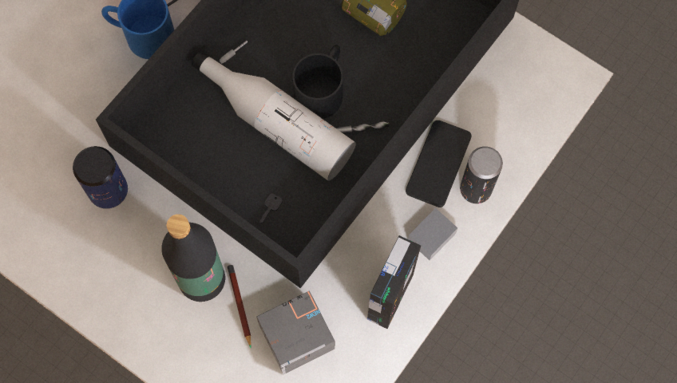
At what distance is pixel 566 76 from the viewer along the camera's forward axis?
198.1 cm

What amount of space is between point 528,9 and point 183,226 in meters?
1.411

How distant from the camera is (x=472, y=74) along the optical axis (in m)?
1.982

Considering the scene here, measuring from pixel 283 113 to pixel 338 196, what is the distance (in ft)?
0.535

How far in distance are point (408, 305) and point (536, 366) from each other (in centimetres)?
71.8

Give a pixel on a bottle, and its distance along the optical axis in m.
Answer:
(281, 118), 1.872 m

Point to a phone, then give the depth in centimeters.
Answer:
(438, 163), 192.2 centimeters

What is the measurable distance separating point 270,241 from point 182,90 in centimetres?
35.6

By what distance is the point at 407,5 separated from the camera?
2018mm

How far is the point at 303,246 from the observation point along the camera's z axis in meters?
1.883

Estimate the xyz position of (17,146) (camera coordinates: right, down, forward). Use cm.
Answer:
(-53.2, -7.5, 193.8)

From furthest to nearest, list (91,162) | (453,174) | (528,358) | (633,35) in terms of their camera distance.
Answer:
(633,35) > (528,358) > (453,174) > (91,162)

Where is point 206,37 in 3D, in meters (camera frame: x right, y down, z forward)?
(-0.223, -0.259, 1.973)

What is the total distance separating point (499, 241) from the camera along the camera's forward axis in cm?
256.2

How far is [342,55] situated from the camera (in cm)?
198.9

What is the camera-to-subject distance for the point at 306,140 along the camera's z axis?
1863 millimetres

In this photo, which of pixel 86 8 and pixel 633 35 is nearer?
pixel 86 8

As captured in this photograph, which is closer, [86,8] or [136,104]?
[136,104]

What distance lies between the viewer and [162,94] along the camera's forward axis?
196.1 cm
